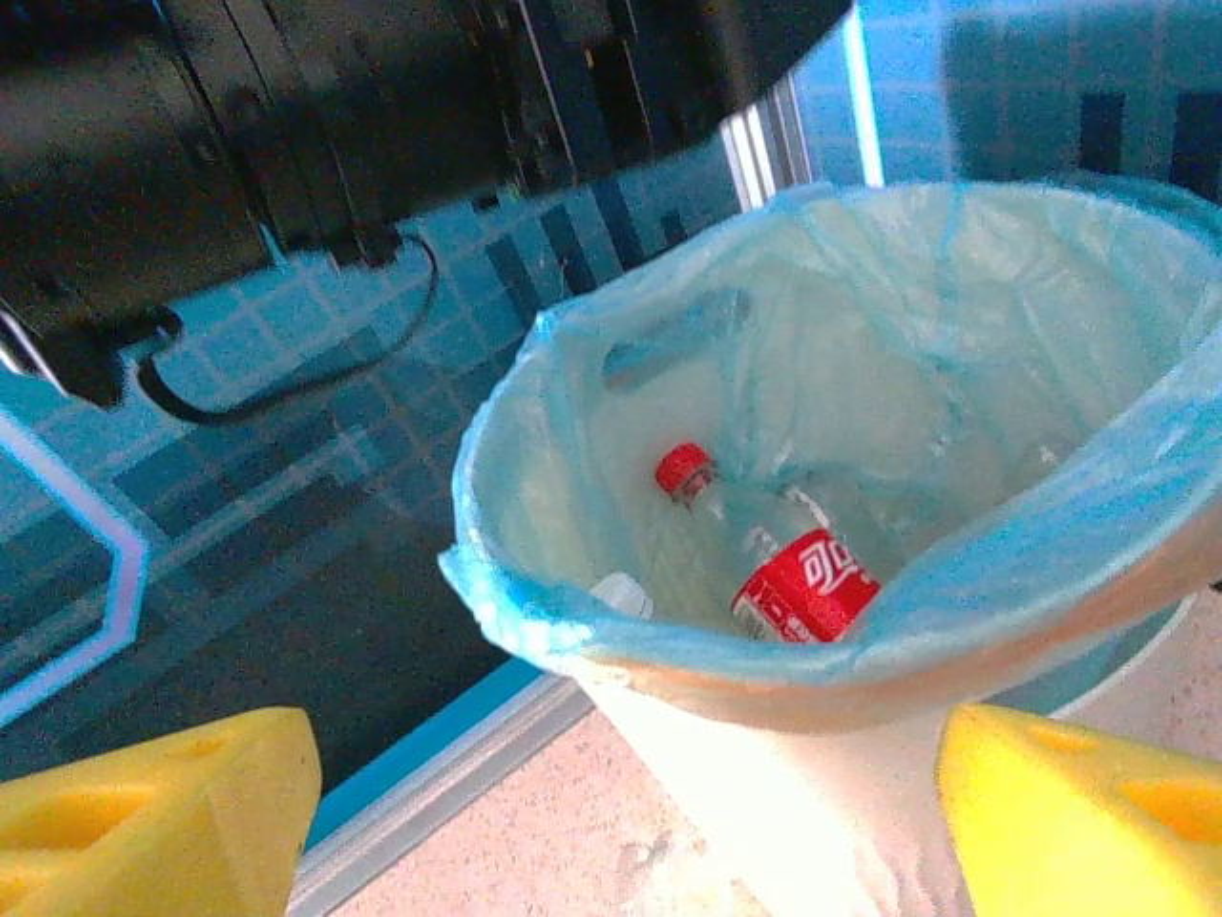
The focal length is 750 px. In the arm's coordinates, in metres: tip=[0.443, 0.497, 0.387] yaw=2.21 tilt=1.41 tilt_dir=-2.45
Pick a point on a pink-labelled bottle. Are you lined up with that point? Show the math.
Pink-labelled bottle: at (799, 591)
Going straight down, the gripper lands: below the picture
Error right in the picture ≈ 0.025 m
Error up in the picture ≈ 0.187 m
Picture right, in the arm's axes = (cos(yaw), sin(yaw)) = (cos(2.21), sin(2.21)) = (-0.597, 0.803)
Picture up, in the arm's axes = (-sin(yaw), cos(yaw)) = (-0.803, -0.597)
Move = error right · picture right + error up · picture up = 0.025 · (-0.597, 0.803) + 0.187 · (-0.803, -0.597) = (-0.165, -0.092) m
Goal = tip + move = (0.443, 0.497) + (-0.165, -0.092) = (0.278, 0.405) m
Distance to move = √((-0.165)² + (-0.092)²) = 0.189 m
Lined up (within 0.02 m)? 0.189 ≥ 0.02, so no
